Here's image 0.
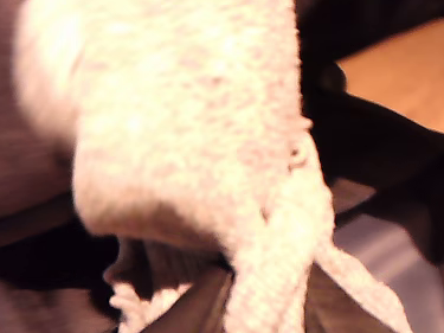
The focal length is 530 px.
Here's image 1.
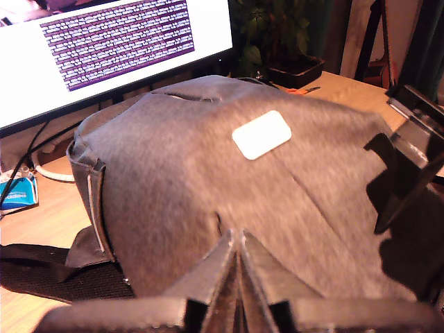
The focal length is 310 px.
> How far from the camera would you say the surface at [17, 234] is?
Roughly 49.8 cm
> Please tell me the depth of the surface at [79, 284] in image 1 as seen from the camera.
Roughly 41.3 cm
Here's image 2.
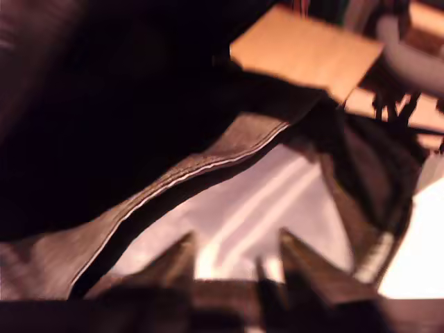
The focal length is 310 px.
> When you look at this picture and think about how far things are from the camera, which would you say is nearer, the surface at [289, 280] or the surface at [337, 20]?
The surface at [289, 280]
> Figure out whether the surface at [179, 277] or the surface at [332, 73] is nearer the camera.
The surface at [179, 277]
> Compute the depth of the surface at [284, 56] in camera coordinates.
Roughly 61.9 cm
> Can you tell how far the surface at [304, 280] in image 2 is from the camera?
Roughly 10.2 cm
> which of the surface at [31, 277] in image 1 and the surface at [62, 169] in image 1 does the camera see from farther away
The surface at [62, 169] in image 1
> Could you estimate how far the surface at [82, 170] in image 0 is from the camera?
Roughly 10.6 cm
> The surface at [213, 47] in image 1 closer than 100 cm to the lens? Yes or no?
Yes
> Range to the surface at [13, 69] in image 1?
Roughly 48.9 cm
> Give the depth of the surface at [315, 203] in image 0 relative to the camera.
Roughly 10.9 cm
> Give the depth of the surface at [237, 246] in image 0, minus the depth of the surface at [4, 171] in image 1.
-50.1 cm
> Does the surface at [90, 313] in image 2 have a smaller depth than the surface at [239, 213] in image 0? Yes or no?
Yes
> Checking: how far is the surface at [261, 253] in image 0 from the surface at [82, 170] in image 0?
Roughly 3.8 cm
